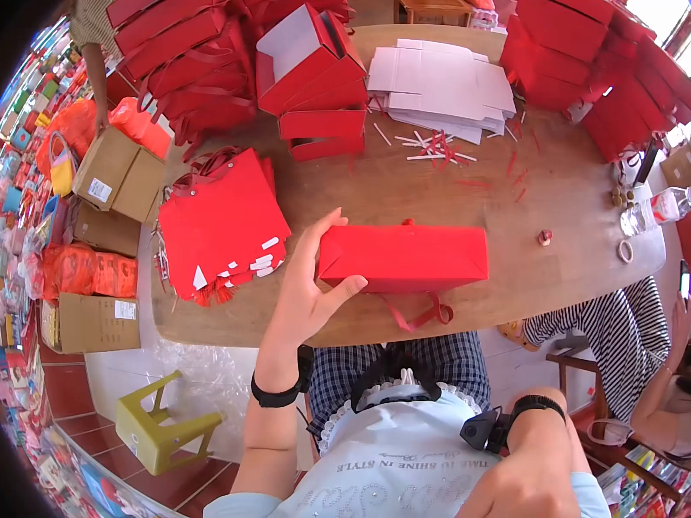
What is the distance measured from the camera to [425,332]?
0.36 meters

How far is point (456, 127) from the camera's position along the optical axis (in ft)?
1.40

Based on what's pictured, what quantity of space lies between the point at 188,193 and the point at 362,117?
32.2 centimetres

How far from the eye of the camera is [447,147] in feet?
1.38

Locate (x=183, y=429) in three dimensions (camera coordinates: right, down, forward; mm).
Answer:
(-703, 697, 786)

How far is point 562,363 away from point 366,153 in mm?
1222

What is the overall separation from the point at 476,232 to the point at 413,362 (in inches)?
15.47

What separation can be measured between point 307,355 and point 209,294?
21.6 centimetres

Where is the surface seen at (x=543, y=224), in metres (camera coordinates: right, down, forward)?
(0.350, -0.063, 0.373)

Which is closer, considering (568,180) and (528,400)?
(528,400)

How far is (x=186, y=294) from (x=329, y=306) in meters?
0.33

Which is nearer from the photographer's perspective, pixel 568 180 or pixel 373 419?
pixel 373 419

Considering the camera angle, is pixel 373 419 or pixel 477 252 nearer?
pixel 477 252

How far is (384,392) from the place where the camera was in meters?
0.45

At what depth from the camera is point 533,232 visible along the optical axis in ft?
1.23

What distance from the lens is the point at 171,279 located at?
0.42m

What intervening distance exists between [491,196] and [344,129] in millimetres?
267

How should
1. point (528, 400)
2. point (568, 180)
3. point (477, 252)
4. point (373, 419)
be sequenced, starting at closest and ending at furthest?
point (528, 400) < point (477, 252) < point (373, 419) < point (568, 180)

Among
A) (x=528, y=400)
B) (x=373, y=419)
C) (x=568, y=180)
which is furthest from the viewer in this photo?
(x=568, y=180)

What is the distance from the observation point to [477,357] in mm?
516

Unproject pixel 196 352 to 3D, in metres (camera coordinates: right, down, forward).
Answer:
(-0.767, 0.459, 1.131)

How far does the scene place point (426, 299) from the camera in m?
0.38

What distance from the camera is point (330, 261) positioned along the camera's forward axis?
10.72 inches
